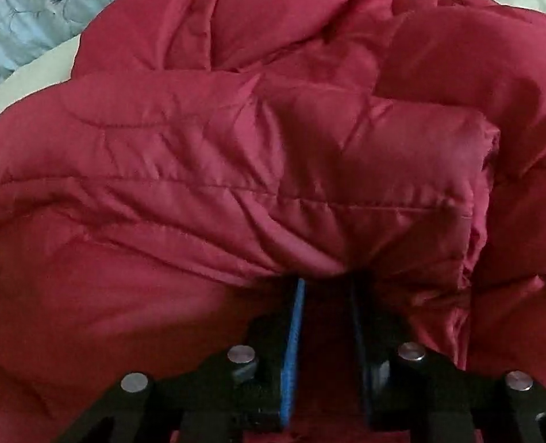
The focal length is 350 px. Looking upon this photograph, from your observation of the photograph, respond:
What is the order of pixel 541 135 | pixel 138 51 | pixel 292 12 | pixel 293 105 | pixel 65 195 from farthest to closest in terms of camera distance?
pixel 138 51, pixel 292 12, pixel 65 195, pixel 293 105, pixel 541 135

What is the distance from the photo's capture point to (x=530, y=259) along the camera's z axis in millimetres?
76

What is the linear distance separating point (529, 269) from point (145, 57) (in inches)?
9.38

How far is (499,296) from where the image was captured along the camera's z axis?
8.1cm

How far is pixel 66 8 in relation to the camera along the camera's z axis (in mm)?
340

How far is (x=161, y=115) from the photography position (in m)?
0.117

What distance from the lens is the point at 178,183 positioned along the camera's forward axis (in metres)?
0.113

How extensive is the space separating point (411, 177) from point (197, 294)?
79 millimetres

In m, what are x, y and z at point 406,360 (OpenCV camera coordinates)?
(0.029, 0.032, 0.072)

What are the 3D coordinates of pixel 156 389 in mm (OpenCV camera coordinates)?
(-28, 38, 72)

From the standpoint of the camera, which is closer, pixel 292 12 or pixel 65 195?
pixel 65 195

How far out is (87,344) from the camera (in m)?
0.116

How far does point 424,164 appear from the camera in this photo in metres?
0.084

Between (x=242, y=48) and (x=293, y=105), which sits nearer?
(x=293, y=105)

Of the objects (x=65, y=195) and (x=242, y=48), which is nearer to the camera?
(x=65, y=195)

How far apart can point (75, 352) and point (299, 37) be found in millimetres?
188

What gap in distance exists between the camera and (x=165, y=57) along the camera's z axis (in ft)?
0.675

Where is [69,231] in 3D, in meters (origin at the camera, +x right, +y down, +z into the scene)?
(-0.087, 0.006, 0.134)

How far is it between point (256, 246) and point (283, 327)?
2.9cm

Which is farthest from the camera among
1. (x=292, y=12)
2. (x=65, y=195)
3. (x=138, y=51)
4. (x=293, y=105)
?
(x=138, y=51)

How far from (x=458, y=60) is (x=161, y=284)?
122 millimetres

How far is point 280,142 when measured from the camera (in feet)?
0.339

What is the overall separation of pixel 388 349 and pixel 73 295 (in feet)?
0.379
